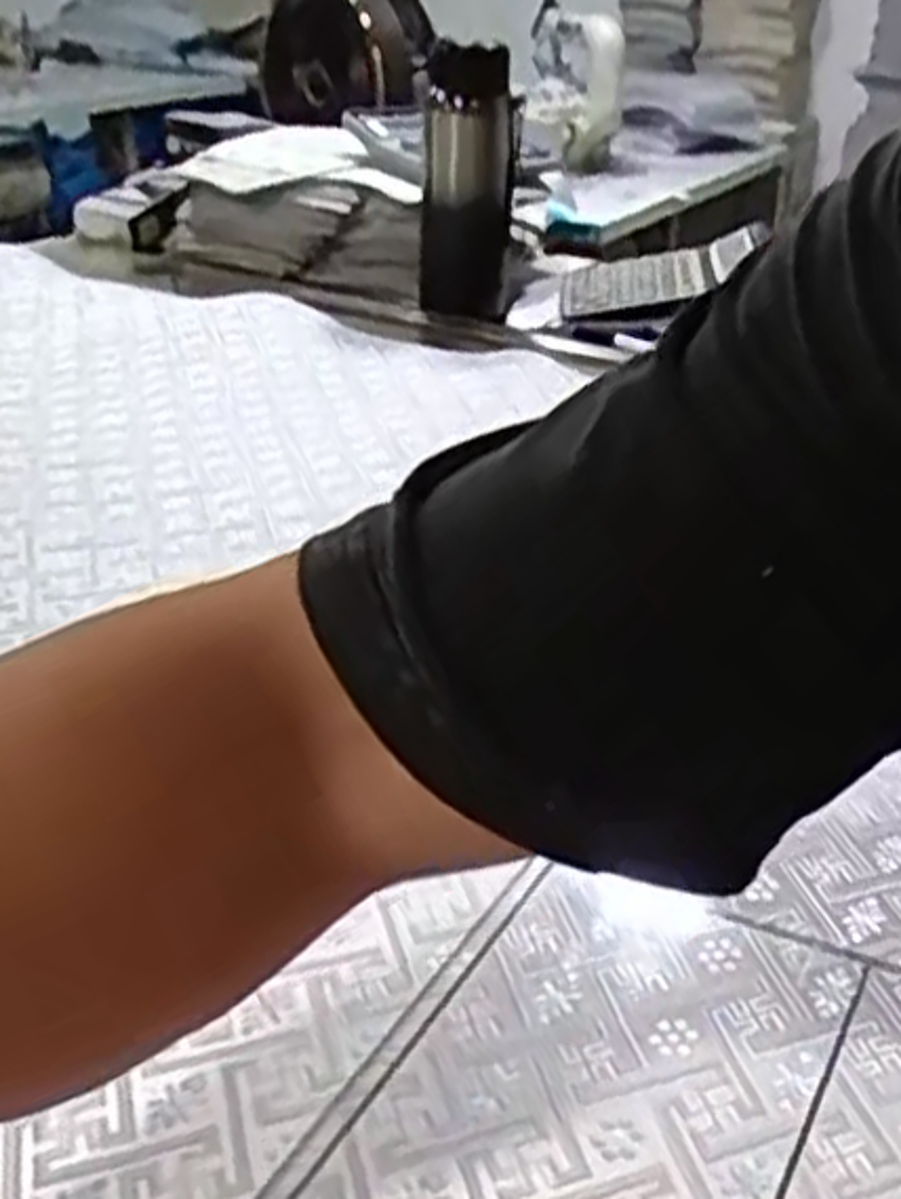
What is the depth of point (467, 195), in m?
1.16
